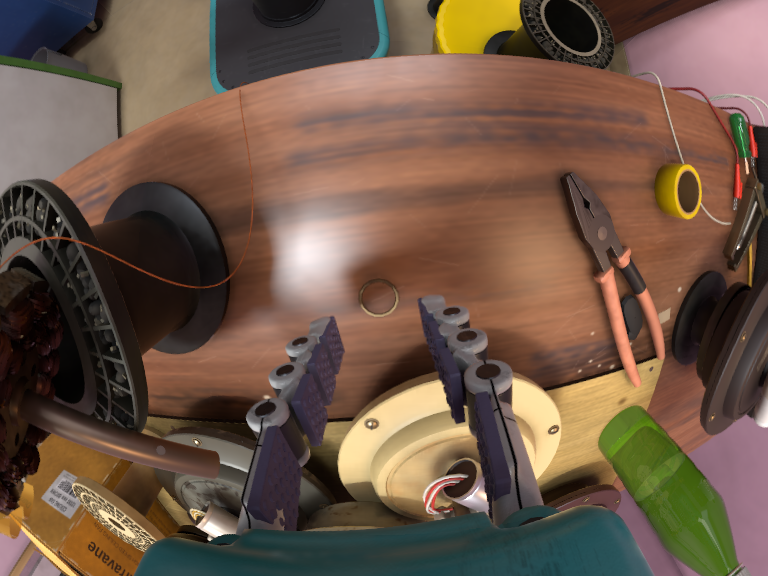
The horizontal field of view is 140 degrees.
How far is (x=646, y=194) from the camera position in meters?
0.186

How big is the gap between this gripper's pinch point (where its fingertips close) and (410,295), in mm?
70

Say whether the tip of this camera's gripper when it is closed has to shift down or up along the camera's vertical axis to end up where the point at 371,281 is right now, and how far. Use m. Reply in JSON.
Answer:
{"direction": "up", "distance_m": 0.030}

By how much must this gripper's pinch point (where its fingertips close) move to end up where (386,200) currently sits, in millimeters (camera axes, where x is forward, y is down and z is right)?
(44, -81, 3)

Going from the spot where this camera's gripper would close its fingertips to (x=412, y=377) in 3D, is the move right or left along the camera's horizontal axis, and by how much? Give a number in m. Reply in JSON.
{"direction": "right", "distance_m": 0.024}

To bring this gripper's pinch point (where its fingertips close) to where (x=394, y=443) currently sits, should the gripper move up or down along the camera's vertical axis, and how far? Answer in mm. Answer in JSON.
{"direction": "down", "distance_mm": 73}

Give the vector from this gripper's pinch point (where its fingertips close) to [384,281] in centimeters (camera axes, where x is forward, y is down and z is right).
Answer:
(5.8, -3.0, 0.2)

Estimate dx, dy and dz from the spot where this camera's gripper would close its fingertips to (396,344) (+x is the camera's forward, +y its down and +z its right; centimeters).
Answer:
(7.5, 1.4, 1.1)

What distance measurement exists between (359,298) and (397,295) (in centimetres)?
2.5

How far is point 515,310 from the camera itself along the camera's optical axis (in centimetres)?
21.5

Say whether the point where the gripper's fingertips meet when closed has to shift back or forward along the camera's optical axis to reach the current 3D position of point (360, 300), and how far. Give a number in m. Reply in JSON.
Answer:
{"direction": "forward", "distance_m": 0.062}

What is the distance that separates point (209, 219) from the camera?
0.619 feet

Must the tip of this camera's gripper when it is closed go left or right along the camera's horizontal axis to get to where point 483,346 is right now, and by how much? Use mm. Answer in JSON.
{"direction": "right", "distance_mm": 37}

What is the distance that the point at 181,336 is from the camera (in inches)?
8.30

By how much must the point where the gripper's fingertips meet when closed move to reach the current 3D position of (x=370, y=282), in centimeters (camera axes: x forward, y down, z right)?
(5.8, -3.0, -0.7)

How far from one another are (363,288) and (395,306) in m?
0.025

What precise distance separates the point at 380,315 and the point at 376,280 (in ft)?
0.082

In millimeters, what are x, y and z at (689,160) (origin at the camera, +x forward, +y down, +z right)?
(173, -117, 281)

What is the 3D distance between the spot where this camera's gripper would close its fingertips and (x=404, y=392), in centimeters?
5.0

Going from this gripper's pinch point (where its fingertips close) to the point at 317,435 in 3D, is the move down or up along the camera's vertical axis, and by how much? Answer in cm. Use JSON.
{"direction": "down", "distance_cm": 2.7}
